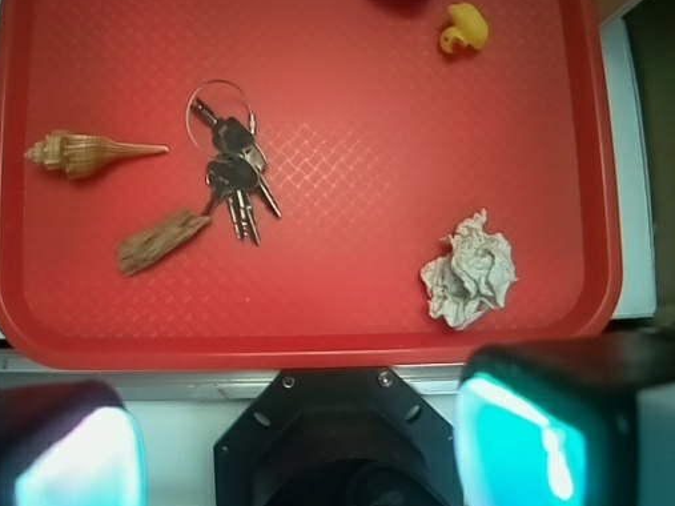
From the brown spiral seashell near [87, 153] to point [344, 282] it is seven inches.
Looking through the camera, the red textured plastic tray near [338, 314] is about eleven inches away.
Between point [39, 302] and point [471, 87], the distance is thirteen inches.
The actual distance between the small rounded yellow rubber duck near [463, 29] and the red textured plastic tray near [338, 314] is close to eight inches.
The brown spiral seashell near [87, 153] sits ten inches from the camera.
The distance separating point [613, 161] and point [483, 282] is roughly five inches.
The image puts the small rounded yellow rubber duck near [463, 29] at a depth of eleven inches.
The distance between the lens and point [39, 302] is ten inches.
